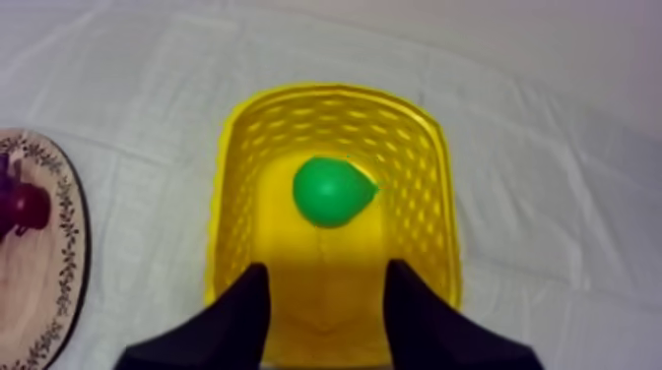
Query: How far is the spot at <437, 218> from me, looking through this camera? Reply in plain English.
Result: It's 29.1 centimetres away.
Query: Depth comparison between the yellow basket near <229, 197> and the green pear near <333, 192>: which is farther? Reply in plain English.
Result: The green pear is the more distant one.
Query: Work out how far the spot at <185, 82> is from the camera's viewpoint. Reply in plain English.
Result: Approximately 38.7 centimetres.
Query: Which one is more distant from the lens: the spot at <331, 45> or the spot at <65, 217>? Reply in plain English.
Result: Probably the spot at <331, 45>.
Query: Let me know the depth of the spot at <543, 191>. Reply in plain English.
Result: The camera is 40.3 centimetres from the spot at <543, 191>.
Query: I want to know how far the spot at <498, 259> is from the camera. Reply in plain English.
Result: The camera is 36.9 centimetres from the spot at <498, 259>.
